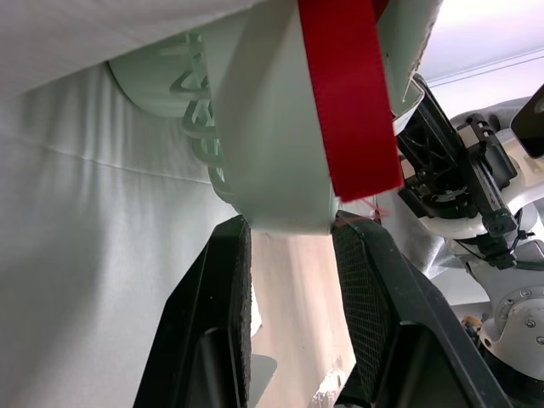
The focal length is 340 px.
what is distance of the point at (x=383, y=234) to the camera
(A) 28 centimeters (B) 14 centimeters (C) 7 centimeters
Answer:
(C) 7 centimeters
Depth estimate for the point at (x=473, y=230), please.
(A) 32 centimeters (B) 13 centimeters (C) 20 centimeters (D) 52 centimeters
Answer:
(C) 20 centimeters
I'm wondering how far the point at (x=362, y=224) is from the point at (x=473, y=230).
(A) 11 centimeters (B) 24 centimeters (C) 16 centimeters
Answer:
(C) 16 centimeters
